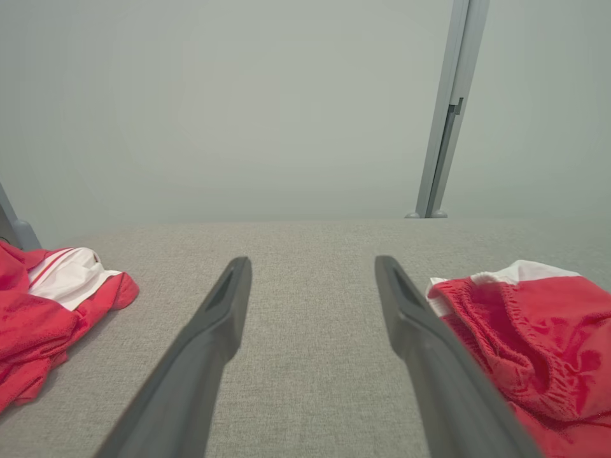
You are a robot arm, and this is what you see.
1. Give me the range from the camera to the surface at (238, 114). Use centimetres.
about 65.9 cm
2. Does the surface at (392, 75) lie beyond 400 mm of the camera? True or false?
true
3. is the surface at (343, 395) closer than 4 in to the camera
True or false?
false
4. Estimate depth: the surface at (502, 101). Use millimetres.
about 648 mm
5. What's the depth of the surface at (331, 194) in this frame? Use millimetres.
about 745 mm
